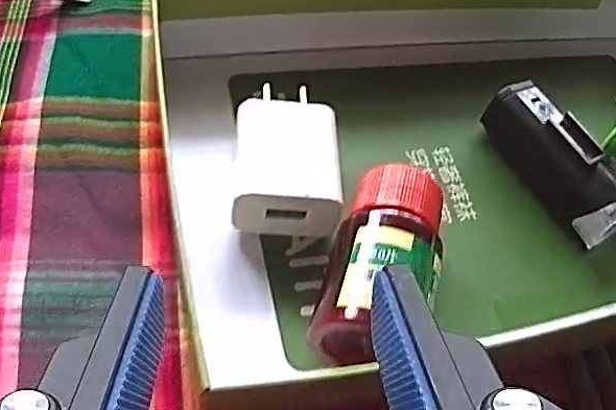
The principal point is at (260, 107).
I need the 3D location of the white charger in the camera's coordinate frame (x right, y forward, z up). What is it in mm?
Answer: (8, 188, -22)
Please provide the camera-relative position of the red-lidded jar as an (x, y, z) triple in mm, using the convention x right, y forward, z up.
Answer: (36, 174, -27)
